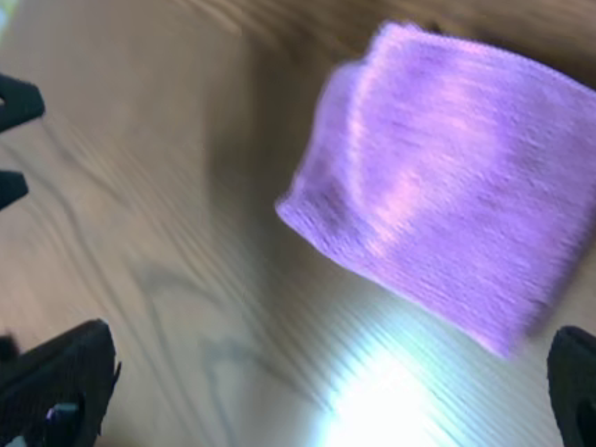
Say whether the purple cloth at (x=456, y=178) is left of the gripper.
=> No.
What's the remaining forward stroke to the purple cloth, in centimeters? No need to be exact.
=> 13
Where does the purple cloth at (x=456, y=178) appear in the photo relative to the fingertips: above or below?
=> Above.
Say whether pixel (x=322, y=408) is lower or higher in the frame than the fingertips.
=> Lower.
